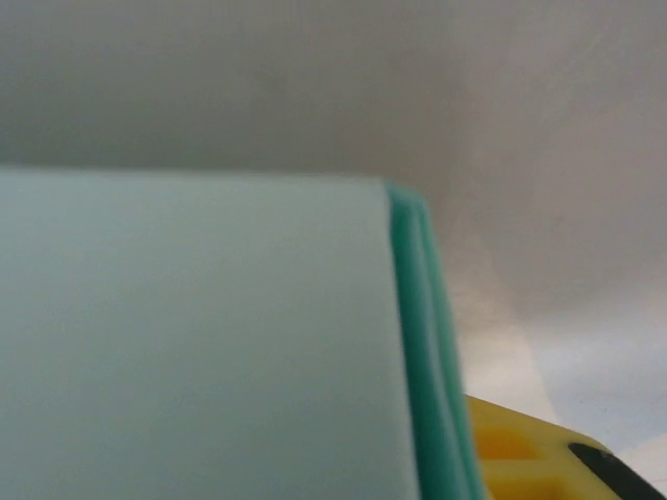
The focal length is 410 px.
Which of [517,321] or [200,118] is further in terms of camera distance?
[517,321]

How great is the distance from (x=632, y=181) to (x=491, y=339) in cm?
5.0

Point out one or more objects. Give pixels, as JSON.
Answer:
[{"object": "paper box", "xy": [197, 345]}]

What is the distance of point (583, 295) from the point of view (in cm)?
9.4

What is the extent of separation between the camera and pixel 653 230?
0.262ft

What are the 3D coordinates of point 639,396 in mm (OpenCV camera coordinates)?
(101, 48, 133)

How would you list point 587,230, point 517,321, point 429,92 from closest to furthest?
point 429,92 → point 587,230 → point 517,321

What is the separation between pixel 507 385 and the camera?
0.124 metres

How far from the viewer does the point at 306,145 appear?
0.211 ft

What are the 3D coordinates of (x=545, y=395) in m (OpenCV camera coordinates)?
(0.068, 0.046, 0.130)

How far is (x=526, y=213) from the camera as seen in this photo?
7.6cm

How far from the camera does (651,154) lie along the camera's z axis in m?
0.068

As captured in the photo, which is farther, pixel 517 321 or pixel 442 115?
pixel 517 321

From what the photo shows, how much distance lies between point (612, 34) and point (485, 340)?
0.073 m

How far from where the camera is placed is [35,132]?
0.201 ft

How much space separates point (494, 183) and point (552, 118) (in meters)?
0.013

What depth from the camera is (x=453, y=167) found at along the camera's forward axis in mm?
68

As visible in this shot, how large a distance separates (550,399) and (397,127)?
0.114 m
